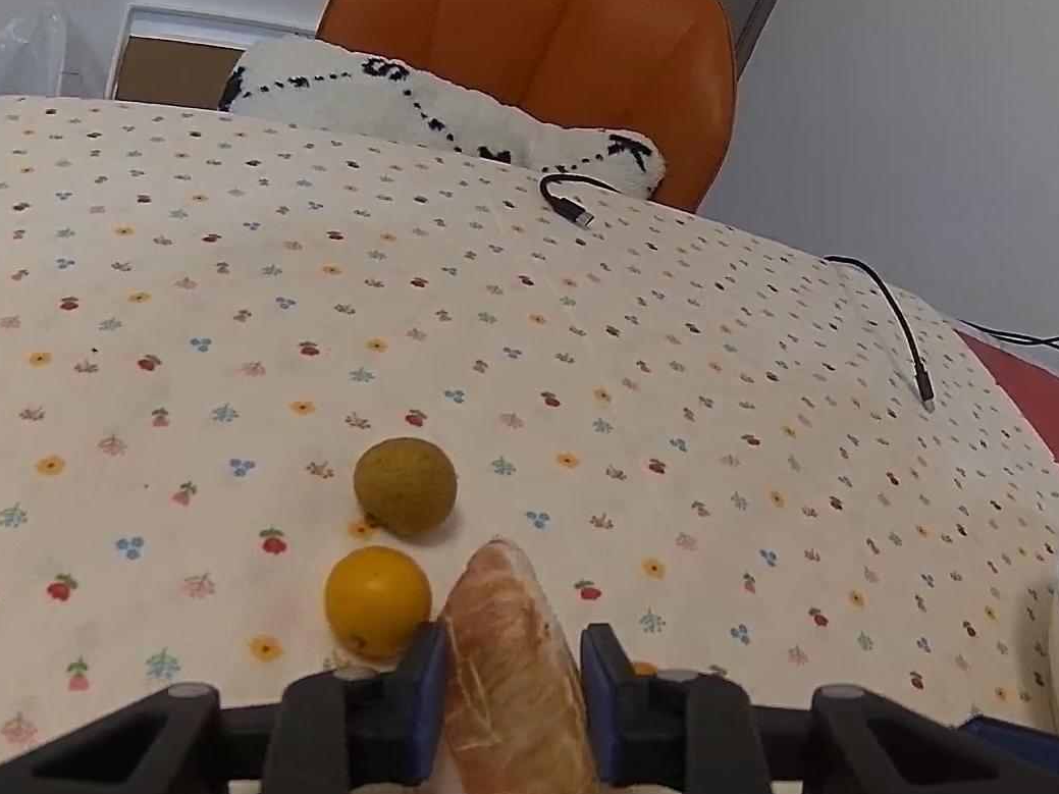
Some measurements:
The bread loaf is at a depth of fourteen centimetres.
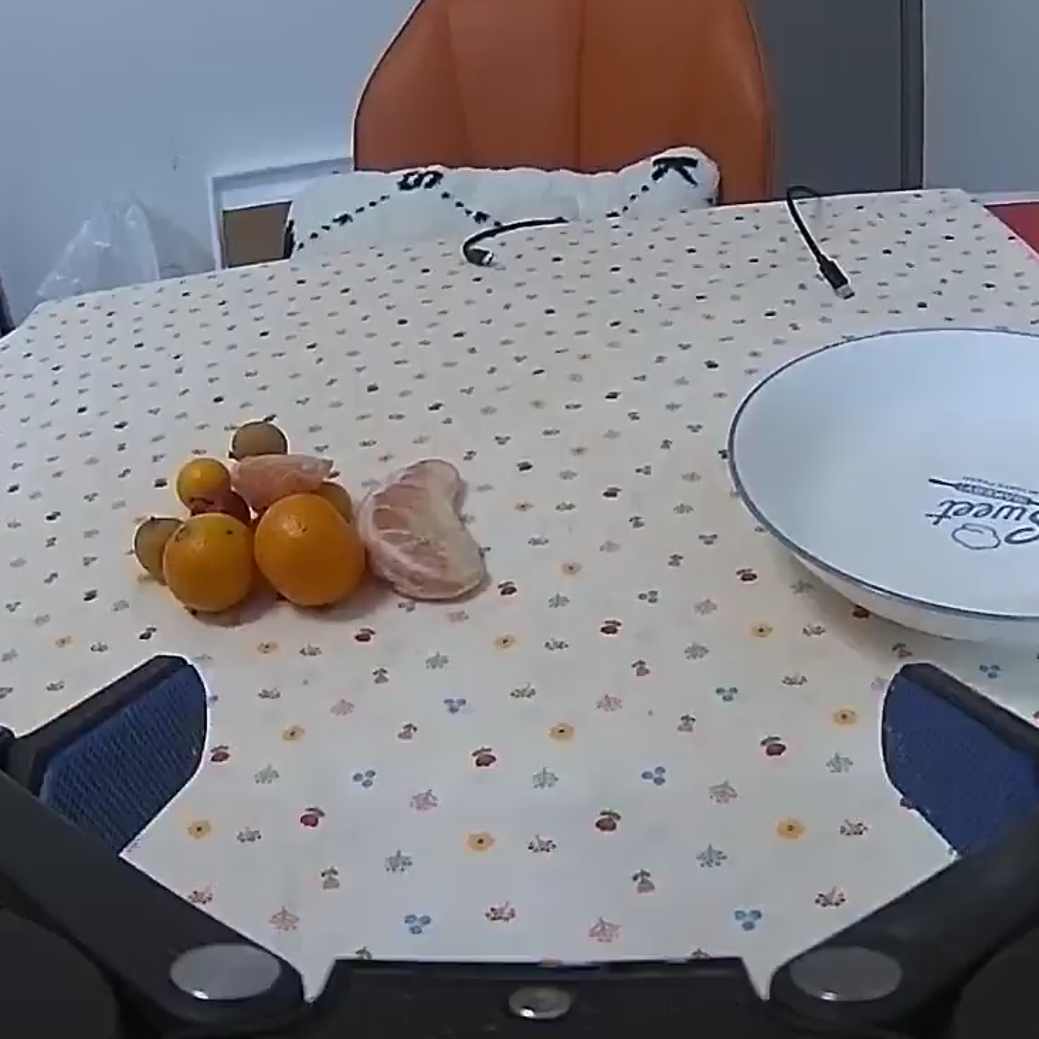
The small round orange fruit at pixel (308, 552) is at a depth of thirty-eight centimetres.
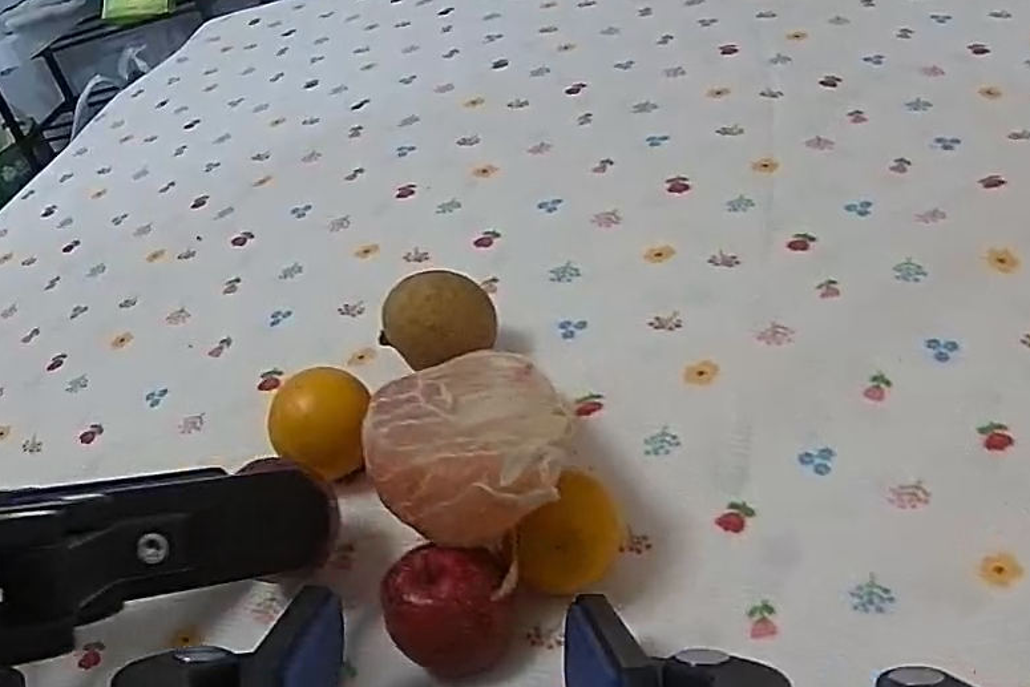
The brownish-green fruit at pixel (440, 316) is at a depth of twenty-two centimetres.
